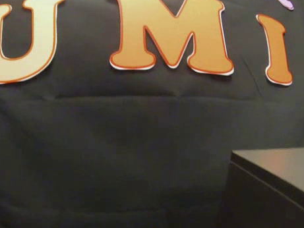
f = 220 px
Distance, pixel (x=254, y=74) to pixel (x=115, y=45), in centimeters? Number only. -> 45.6
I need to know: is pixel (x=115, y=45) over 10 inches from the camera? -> Yes
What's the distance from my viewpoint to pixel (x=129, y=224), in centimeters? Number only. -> 58.8
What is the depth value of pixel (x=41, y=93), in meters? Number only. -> 0.526
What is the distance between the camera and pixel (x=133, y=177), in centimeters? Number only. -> 58.0
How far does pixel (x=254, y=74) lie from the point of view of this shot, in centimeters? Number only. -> 66.4
